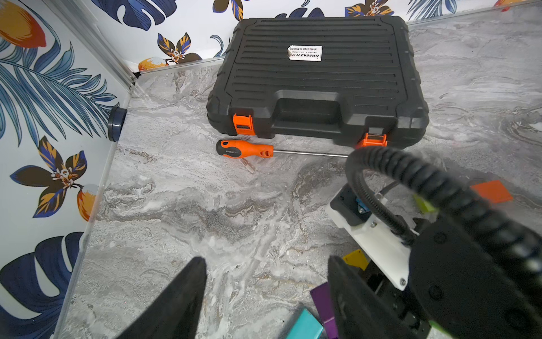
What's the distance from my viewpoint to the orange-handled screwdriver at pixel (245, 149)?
354 millimetres.

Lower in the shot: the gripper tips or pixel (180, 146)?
The gripper tips.

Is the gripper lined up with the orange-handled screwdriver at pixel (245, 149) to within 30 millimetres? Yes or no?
No.

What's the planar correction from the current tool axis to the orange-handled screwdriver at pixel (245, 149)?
Left: 40 millimetres / down: 55 millimetres.

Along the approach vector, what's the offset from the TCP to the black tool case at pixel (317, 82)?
295 millimetres.

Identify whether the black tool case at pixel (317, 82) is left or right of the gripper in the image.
Right.

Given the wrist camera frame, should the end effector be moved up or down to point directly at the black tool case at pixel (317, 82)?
Up.

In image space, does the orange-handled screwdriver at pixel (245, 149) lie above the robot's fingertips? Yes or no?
Yes.

